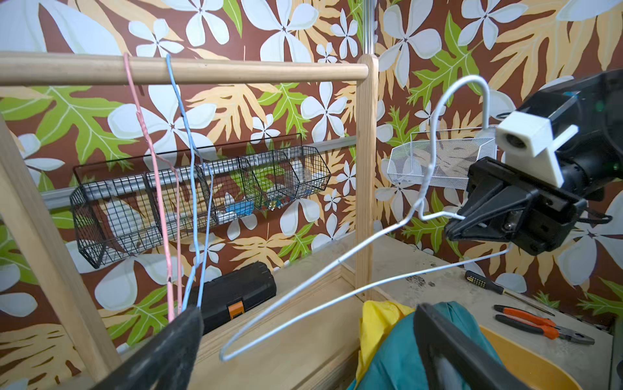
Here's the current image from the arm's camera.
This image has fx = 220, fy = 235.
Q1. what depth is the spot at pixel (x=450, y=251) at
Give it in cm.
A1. 80.3 cm.

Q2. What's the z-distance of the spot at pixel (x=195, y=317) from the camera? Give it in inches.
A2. 3.5 in.

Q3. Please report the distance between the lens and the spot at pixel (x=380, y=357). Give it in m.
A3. 0.324 m.

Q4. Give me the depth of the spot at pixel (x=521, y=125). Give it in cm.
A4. 18.8 cm.

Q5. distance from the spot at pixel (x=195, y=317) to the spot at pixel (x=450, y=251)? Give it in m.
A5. 0.922 m.

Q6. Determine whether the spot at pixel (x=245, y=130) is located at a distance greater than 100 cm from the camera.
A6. No.

